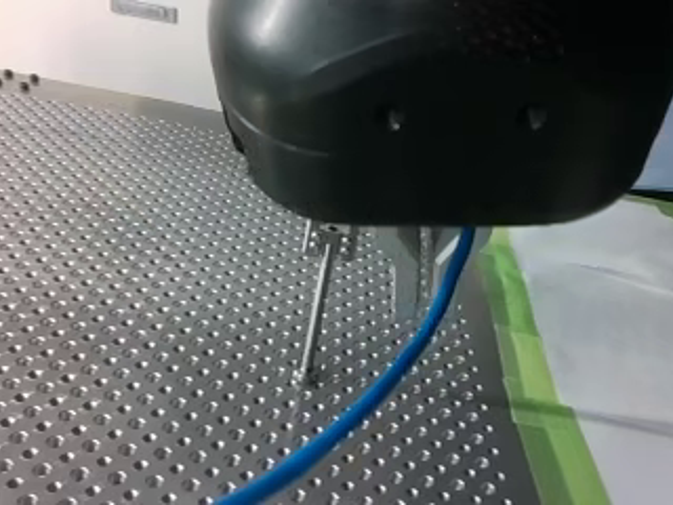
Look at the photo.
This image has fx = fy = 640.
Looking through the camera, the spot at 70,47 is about 1.25 meters away.
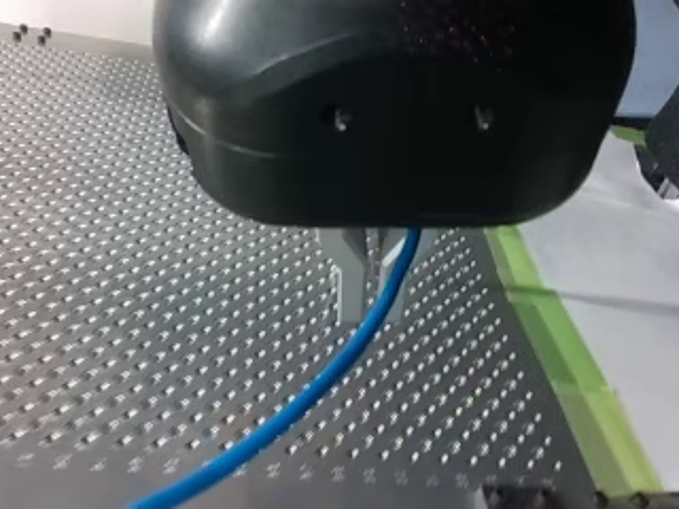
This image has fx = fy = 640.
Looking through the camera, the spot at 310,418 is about 0.42 meters away.
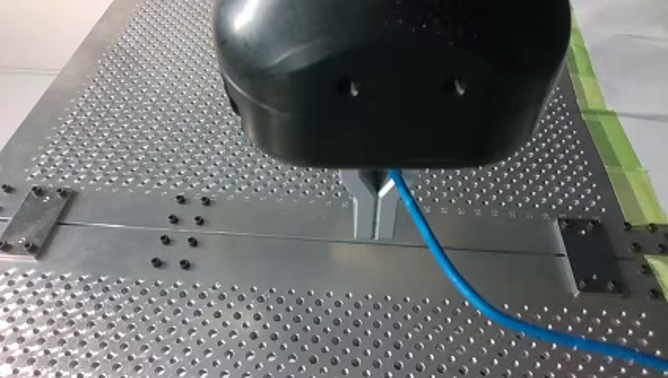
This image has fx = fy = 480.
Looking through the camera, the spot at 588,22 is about 0.87 meters away.
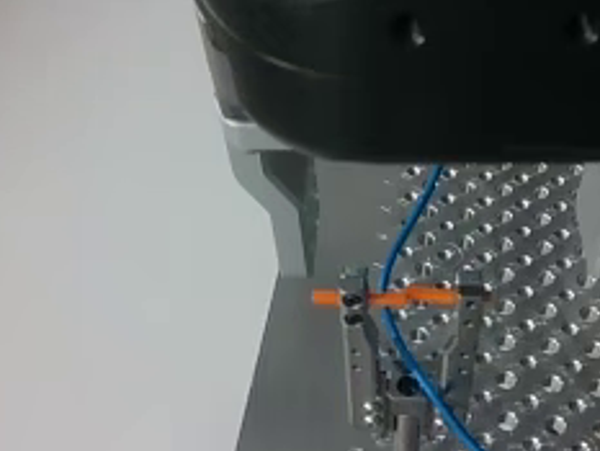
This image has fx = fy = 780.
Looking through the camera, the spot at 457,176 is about 0.43 meters away.
